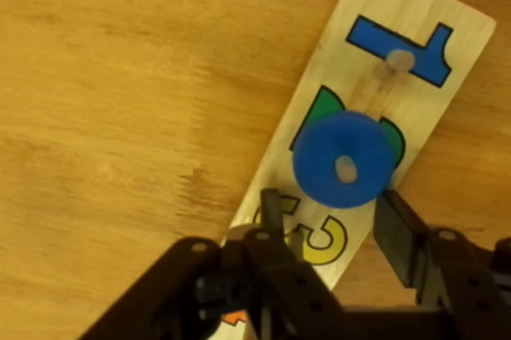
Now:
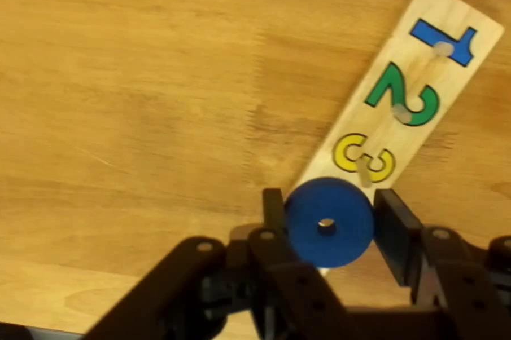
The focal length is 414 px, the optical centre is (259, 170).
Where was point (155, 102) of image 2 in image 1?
[45, 154]
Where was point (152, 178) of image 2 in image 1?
[41, 259]
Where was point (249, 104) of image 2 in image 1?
[182, 166]
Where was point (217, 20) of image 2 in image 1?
[138, 43]
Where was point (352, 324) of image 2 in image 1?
on the gripper
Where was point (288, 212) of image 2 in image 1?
moved
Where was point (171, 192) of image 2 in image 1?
[67, 280]
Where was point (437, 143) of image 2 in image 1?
hidden
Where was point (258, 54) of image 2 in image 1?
[198, 97]
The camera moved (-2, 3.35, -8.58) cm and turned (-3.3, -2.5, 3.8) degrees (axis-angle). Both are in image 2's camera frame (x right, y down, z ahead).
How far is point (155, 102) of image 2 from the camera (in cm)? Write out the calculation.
Same point in image 1: (45, 154)
Lens distortion: small
With the camera's turn undone = (45, 154) rotated by (3.3, 2.5, -3.8) degrees = (65, 144)
Disparity in x = 65 - 155 = -90 px
Pixels from centre = 65 - 259 = -194 px
Depth = (focal length · move right - pixels from centre · move ahead) / disparity = (414 · (-2) - (-194) · (-8.58)) / (-90) = (-828 - 1664.52) / (-90) = -2492.52 / (-90) = 27.7 cm
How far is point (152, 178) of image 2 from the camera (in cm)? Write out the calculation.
Same point in image 1: (41, 259)
Lens distortion: small
With the camera's turn undone = (41, 259) rotated by (3.3, 2.5, -3.8) degrees = (71, 246)
Disparity in x = 71 - 152 = -81 px
Pixels from centre = 71 - 259 = -188 px
Depth = (focal length · move right - pixels from centre · move ahead) / disparity = (414 · (-2) - (-188) · (-8.58)) / (-81) = (-828 - 1613.04) / (-81) = -2441.04 / (-81) = 30.1 cm
